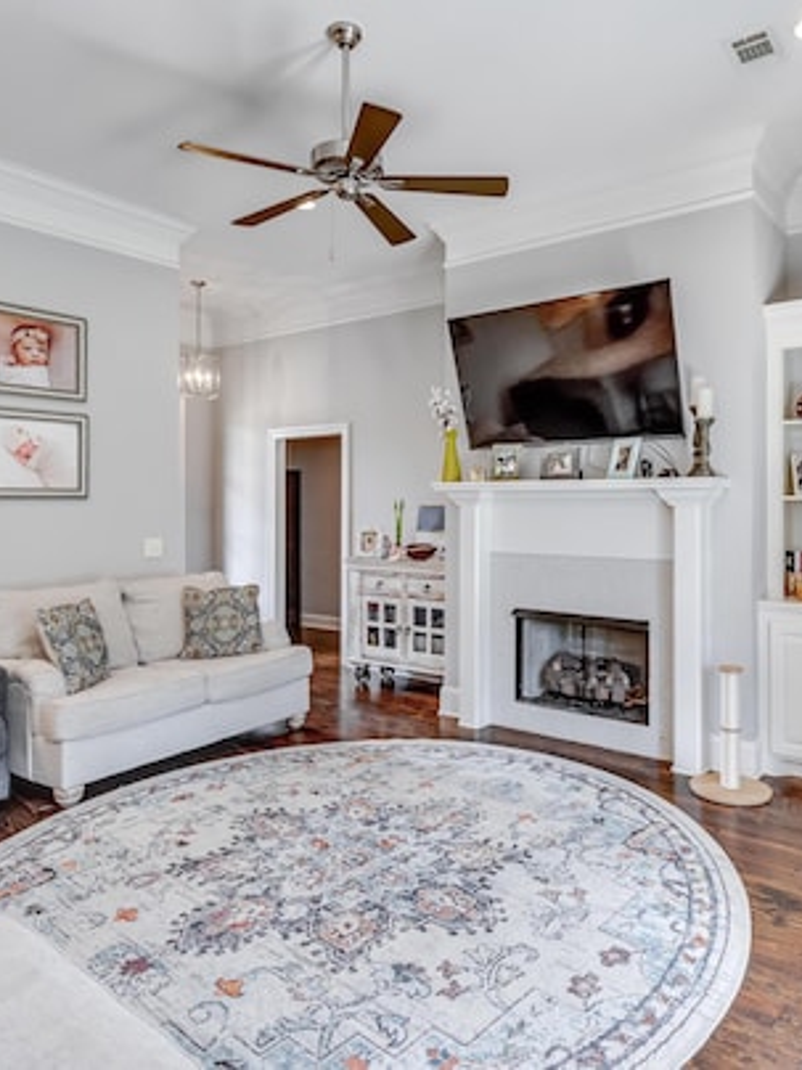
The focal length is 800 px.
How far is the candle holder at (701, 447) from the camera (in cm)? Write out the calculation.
Opposite edges: (707, 417), (701, 477)
Real size: about 30.3 cm
Apparent size = sqrt((707 - 701)^2 + (477 - 417)^2) = 60 px
Distance = focal length * real size / apparent size = 800 * 30.3 / 60 = 404.0 cm
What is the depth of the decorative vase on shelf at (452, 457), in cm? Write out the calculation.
Opposite edges: (451, 425), (451, 482)
Real size: about 35.9 cm
Apparent size = 482 - 425 = 57 px
Distance = focal length * real size / apparent size = 800 * 35.9 / 57 = 503.9 cm
